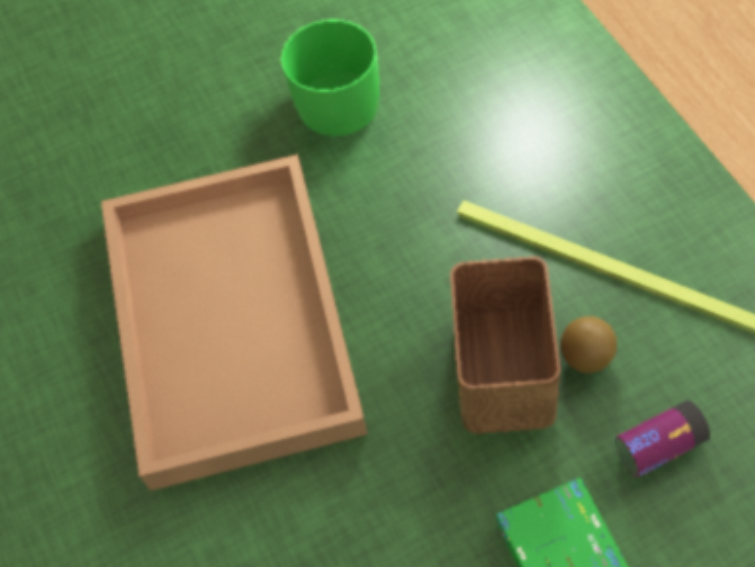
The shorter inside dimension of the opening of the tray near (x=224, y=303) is 5.8 in.
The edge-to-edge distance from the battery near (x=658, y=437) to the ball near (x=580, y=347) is 2.1 in.
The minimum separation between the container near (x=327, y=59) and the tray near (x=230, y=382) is 1.7 in.
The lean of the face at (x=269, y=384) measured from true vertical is 90°.
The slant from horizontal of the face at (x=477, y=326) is 0°.
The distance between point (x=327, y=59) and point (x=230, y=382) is 12.7 in.
